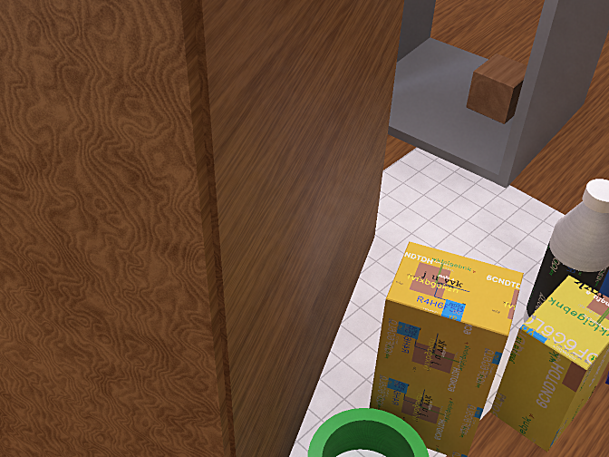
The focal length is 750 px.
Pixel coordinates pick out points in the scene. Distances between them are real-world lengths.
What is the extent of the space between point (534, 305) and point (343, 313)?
0.188 metres

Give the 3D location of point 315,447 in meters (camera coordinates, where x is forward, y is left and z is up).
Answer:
(0.618, -0.009, -0.179)

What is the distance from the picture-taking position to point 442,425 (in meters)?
0.643

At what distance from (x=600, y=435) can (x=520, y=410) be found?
84 millimetres

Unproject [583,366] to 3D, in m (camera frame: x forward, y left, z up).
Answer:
(0.591, -0.215, -0.107)

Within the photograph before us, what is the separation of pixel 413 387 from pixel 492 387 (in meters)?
0.135

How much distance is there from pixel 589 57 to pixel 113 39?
83.8 cm

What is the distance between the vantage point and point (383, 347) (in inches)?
23.74

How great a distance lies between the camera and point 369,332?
30.18 inches

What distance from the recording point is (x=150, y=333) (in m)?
0.391

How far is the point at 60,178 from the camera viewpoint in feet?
1.085

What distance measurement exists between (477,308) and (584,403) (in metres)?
0.228

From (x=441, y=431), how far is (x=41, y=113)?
1.524 feet

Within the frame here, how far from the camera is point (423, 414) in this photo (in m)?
0.642

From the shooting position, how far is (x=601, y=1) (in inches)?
35.23

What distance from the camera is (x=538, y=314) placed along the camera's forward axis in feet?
2.059

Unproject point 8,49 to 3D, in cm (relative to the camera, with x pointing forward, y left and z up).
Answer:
(28.9, 11.5, 7.0)

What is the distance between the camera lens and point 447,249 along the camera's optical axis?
2.803ft
